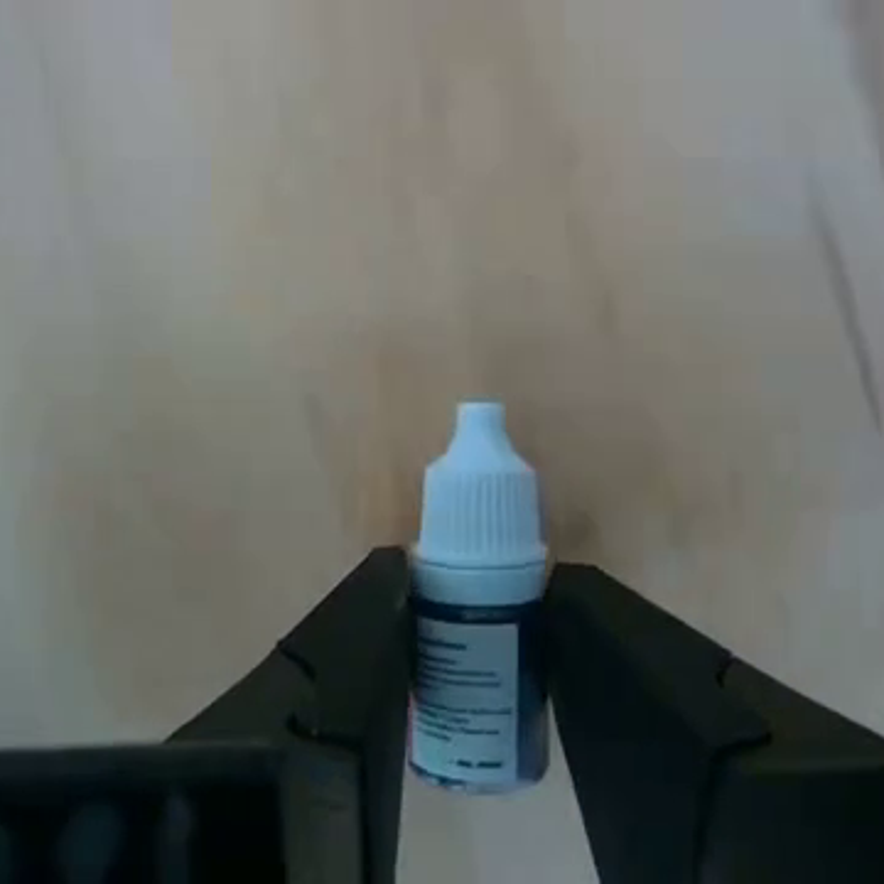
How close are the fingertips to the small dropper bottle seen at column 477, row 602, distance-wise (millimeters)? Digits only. 13
